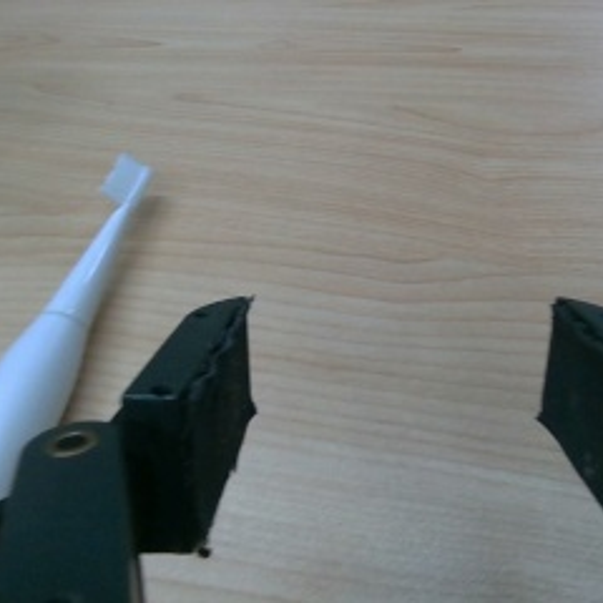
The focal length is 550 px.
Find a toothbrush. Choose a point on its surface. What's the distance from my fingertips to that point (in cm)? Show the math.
Where the fingertips would meet: pixel (394, 333), depth ≈ 11.2 cm
Toothbrush: pixel (23, 393), depth ≈ 15.8 cm
Forward = object depth - fingertip depth = 15.8 - 11.2 = 4.6 cm
Right of the fingertips ≈ -10.4 cm
Down from the fingertips ≈ 2.0 cm
Straight-line distance = √(forward² + right² + down²) = √(4.6² + (-10.4)² + 2.0²) = 11.5 cm
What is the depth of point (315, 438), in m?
0.163
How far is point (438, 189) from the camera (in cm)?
22.4
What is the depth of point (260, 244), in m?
0.214
